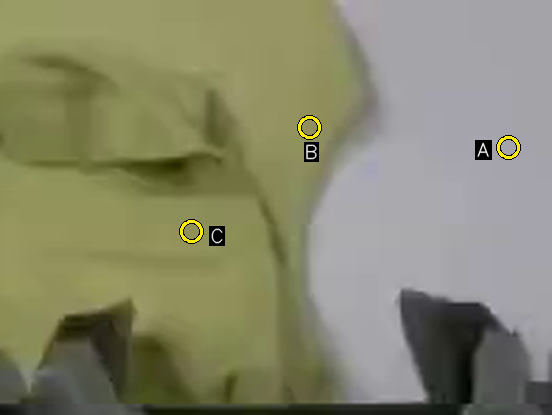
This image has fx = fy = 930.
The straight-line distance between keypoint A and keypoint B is 7.5 cm.
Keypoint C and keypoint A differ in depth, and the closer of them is keypoint C.
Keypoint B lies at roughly 34.3 cm from the camera.
